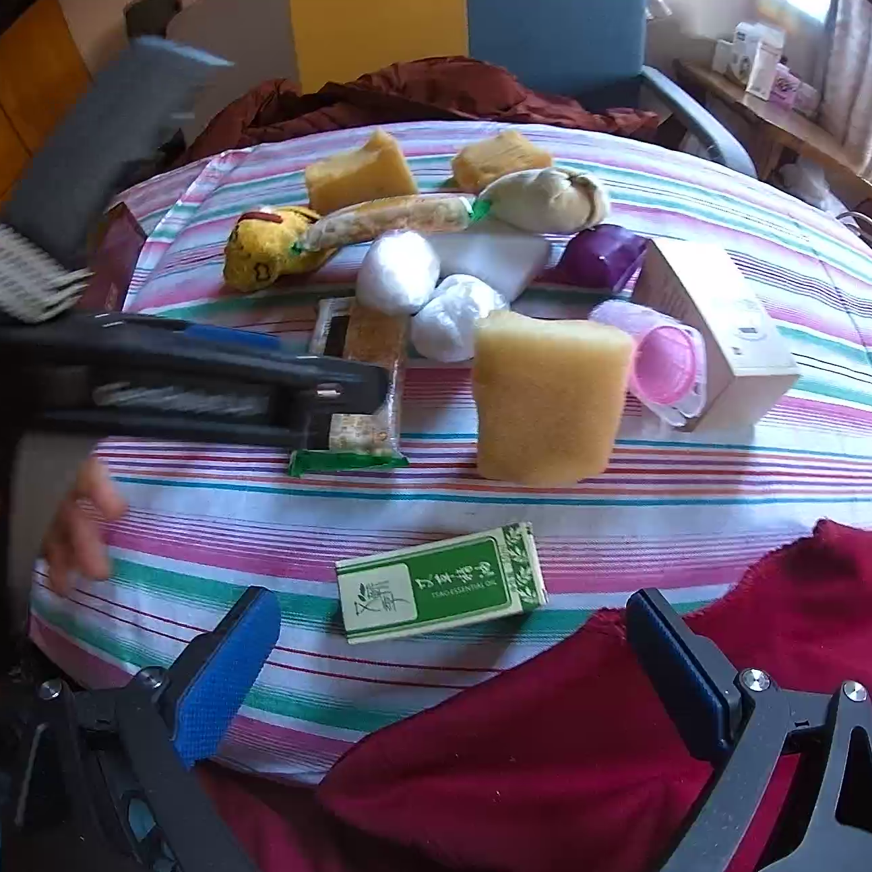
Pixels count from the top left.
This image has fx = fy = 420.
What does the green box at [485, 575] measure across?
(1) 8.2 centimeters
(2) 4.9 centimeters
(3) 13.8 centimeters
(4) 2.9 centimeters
(4)
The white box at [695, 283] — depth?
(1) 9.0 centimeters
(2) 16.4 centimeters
(2)
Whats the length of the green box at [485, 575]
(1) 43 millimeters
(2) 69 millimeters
(2)
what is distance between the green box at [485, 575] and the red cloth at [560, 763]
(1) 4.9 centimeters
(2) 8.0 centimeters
(2)
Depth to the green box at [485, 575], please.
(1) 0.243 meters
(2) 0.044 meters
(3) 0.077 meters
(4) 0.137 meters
(4)
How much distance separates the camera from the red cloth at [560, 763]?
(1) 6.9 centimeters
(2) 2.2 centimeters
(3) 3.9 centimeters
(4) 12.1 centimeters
(4)
